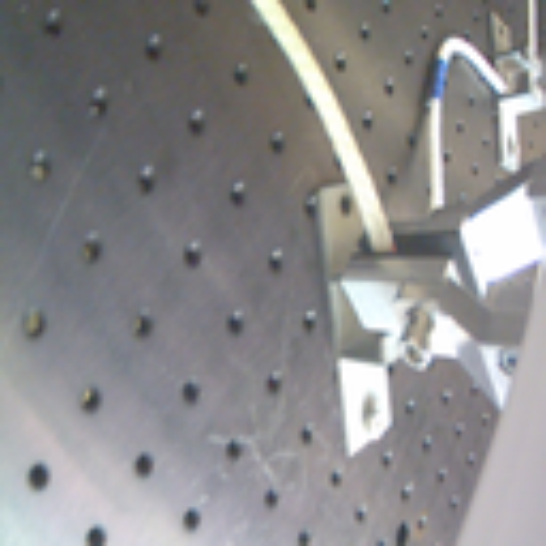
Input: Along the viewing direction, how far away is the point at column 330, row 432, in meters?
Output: 0.188 meters.
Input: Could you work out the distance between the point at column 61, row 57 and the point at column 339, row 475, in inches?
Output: About 6.6 inches.
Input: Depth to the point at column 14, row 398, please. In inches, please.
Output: I'd say 4.6 inches.
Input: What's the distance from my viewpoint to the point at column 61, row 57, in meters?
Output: That's 0.126 meters.
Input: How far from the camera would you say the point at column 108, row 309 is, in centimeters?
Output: Somewhere near 13.4 centimeters.
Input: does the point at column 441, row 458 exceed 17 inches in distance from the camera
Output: no
